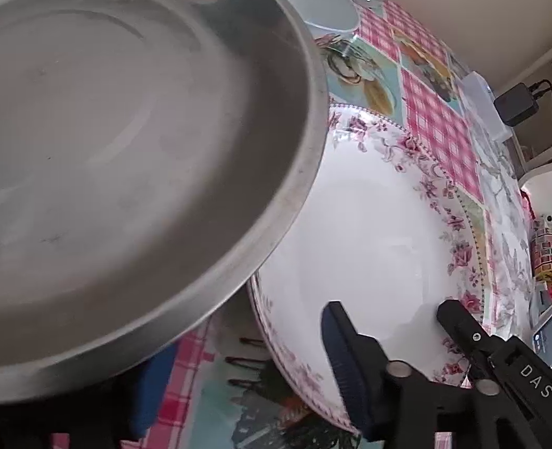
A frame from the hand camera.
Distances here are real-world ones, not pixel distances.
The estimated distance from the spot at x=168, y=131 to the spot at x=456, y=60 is 55.4 centimetres.
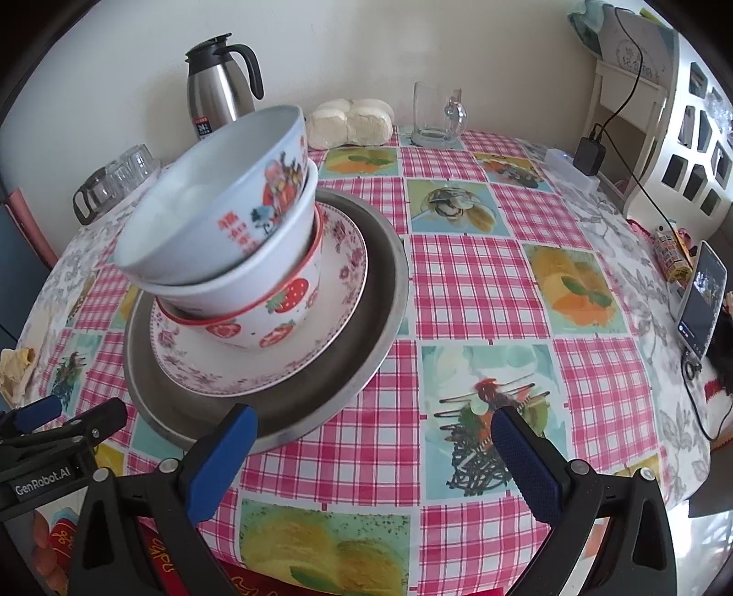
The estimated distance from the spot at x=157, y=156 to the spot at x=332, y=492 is 88.9 centimetres.
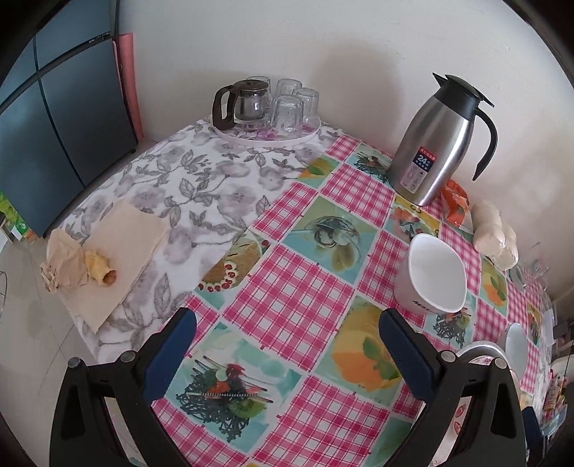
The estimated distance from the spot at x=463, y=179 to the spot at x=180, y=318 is 64.3 centimetres.
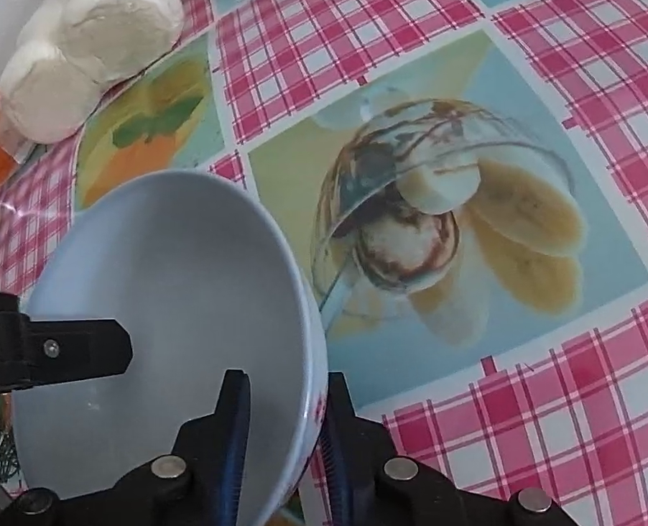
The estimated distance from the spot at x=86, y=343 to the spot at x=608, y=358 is 15.3 centimetres.
